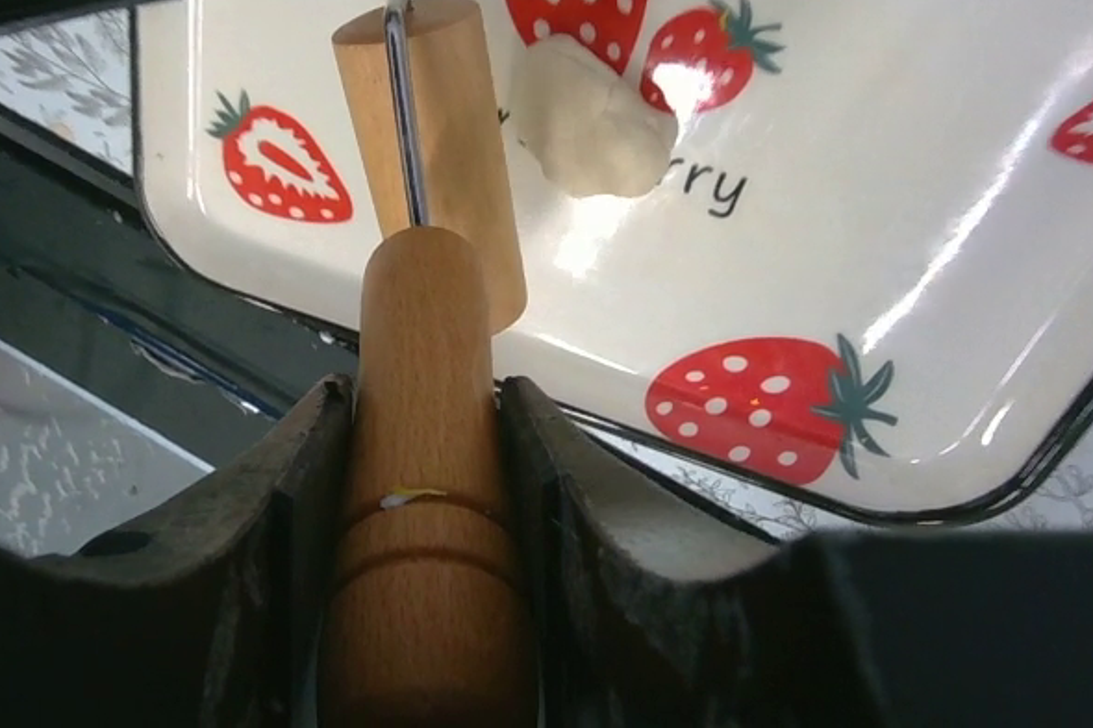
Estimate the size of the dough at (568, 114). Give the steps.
True size ≈ 6.0 cm
Endpoints: (518, 73), (654, 184)
Size in the image = √((654 - 518)² + (184 - 73)²) = 176 px
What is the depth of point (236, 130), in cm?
32.3
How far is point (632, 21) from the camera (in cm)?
25.3
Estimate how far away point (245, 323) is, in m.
0.377
